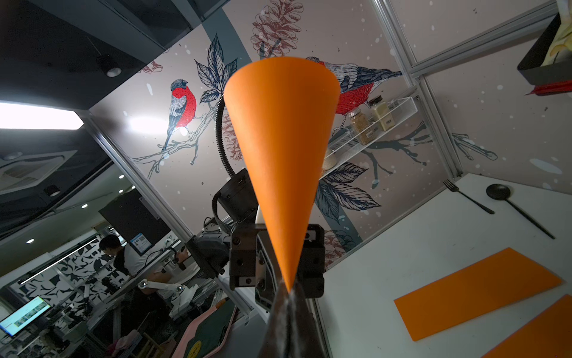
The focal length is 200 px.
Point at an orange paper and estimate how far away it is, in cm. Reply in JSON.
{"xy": [505, 279], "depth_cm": 43.8}
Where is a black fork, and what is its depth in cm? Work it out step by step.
Position in the image: (451, 187)
Opposite edges: (443, 181), (490, 214)
Apparent size = sqrt((490 - 443)^2 + (214 - 181)^2) = 57 px
Actual size ≈ 19.5 cm
Distance = focal length * actual size / apparent size = 200 * 19.5 / 57 = 68.4 cm
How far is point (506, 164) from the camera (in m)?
0.635
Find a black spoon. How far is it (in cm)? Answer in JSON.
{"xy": [497, 190], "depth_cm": 60.0}
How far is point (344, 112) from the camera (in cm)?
76.2
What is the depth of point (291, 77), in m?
0.093
